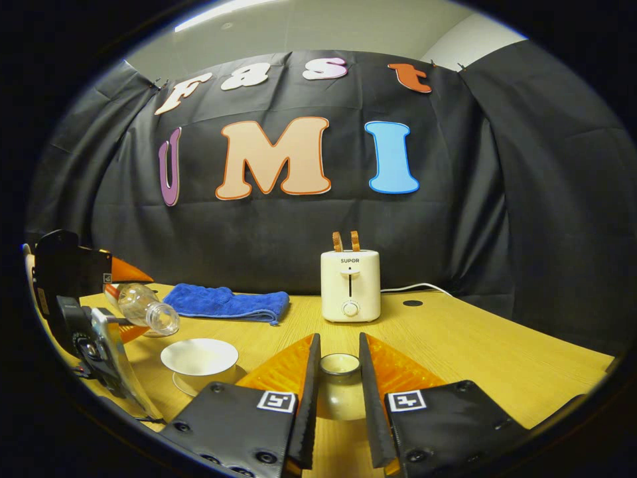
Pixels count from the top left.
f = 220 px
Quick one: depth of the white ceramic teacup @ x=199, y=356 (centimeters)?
approximately 17.4 centimeters
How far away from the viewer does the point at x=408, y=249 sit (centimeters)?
approximately 64.7 centimeters
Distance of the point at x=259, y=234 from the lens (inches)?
approximately 27.0 inches
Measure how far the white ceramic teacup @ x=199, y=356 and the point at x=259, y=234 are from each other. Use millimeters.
approximately 541 millimeters
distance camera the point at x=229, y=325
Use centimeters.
approximately 41.4 centimeters
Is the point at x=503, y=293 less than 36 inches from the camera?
yes
